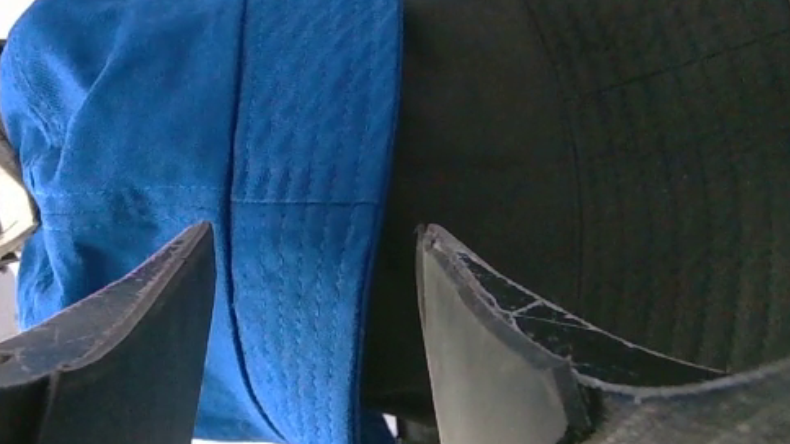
Q1. After a horizontal flip of this frame, like a selfie preview, where would the black fabric hat @ x=609, y=126 appear: right or left?
A: right
B: left
A1. B

Q2. In a mirrored copy of this image, which would be further right, the blue hat @ x=226, y=95 or the black fabric hat @ x=609, y=126?
A: the black fabric hat
B: the blue hat
A2. B

